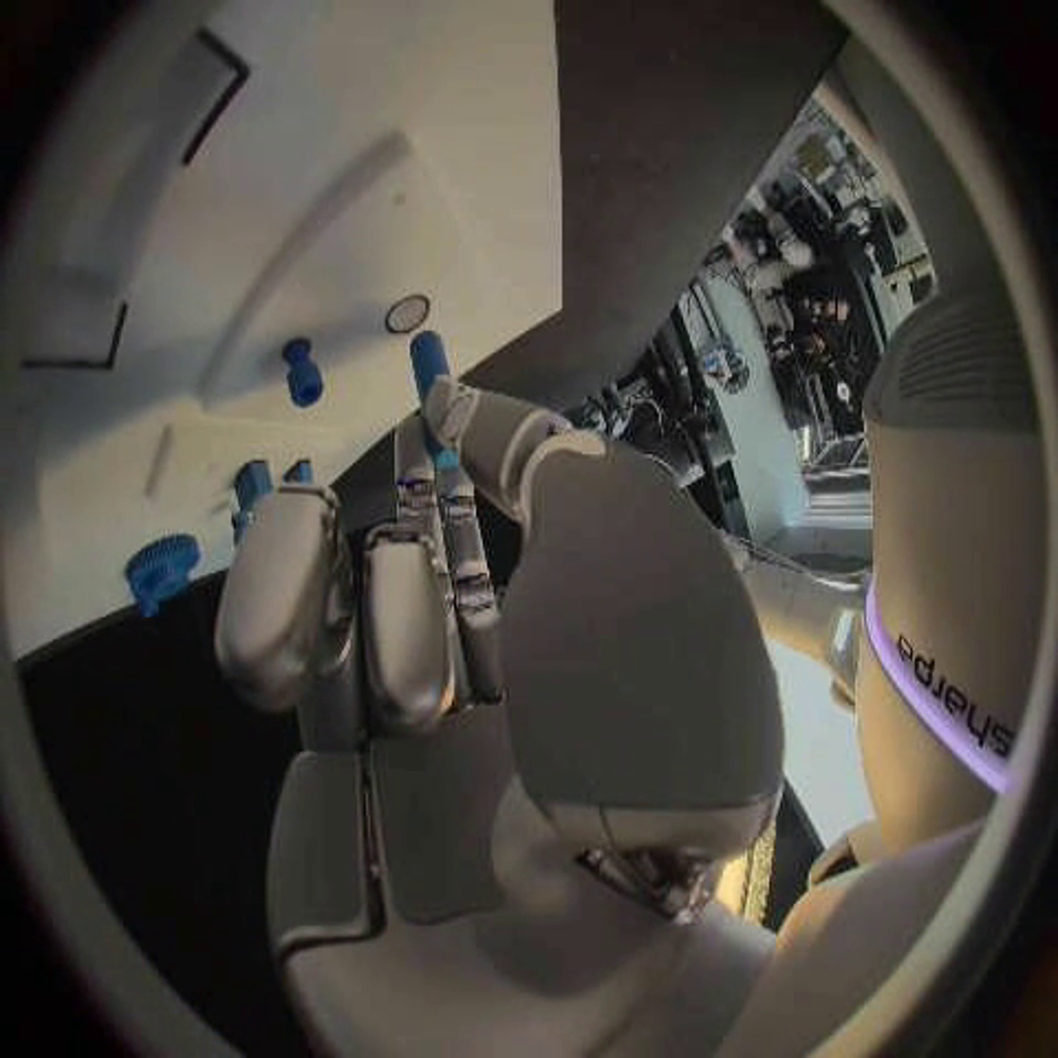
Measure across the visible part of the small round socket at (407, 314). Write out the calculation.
Actual size: about 2.2 cm
Opposite edges: (390, 332), (426, 296)
Size in pixels = sqrt((426 - 390)^2 + (332 - 296)^2) = 51 px
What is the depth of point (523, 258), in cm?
13.3
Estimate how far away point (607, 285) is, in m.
0.204
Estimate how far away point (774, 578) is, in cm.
36.0
